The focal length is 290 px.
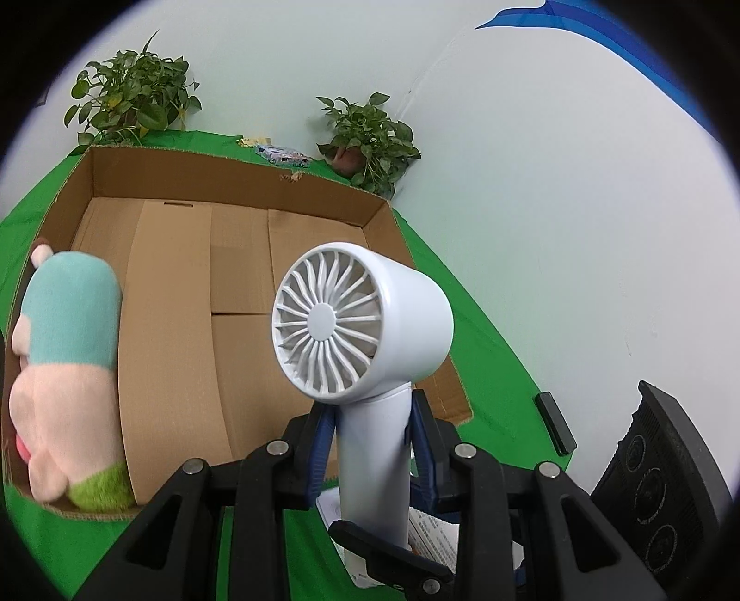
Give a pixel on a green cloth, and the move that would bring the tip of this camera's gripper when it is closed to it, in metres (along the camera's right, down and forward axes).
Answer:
(486, 370), offset (0.236, 0.071, 0.424)

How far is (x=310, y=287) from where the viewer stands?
0.309 ft

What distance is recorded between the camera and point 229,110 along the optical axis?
31.59 inches

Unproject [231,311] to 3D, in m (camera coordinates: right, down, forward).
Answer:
(-0.150, -0.009, 0.278)

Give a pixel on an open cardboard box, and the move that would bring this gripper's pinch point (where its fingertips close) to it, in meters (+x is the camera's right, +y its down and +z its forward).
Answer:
[231, 180], offset (-0.184, -0.217, 0.178)

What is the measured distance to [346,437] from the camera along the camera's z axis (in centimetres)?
10.1

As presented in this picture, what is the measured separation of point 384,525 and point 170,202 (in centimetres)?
40.7

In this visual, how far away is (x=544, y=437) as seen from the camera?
1.617ft

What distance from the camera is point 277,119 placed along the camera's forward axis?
0.929m

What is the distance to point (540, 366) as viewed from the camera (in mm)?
645

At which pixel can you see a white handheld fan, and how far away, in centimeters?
(361,324), 8.6 centimeters

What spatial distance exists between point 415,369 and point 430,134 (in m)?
1.159

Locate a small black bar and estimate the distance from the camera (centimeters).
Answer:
(555, 423), 51.6 centimeters

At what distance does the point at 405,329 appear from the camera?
86mm

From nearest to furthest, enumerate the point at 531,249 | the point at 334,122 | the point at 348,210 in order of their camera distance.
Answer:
the point at 348,210 < the point at 531,249 < the point at 334,122

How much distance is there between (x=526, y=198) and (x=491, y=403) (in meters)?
0.574

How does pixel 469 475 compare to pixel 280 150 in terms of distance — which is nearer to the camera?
pixel 469 475

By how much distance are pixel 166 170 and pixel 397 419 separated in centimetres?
37.5

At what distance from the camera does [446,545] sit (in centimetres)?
21.3

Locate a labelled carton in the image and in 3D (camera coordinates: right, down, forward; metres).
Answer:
(435,527), at (0.063, 0.208, 0.225)

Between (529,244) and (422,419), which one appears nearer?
(422,419)

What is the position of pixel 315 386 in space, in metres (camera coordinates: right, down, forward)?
(-0.019, 0.022, 0.093)
